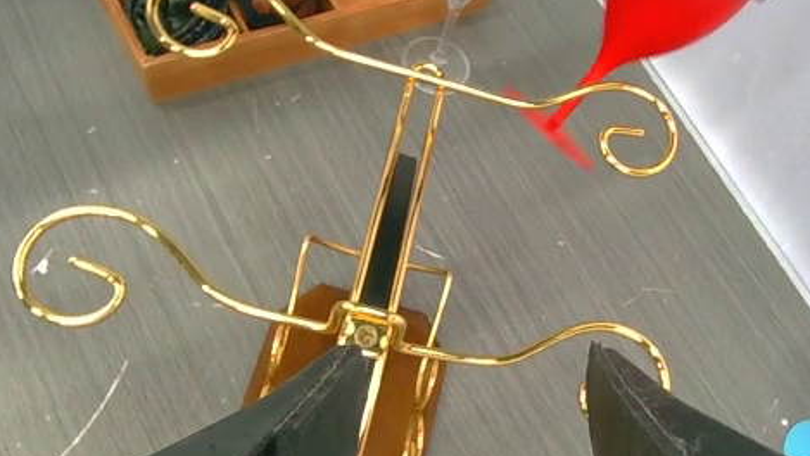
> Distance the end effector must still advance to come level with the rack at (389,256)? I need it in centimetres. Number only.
9.0
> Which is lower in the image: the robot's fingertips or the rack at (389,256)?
the robot's fingertips
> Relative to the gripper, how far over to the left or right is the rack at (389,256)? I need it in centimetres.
left 3.3
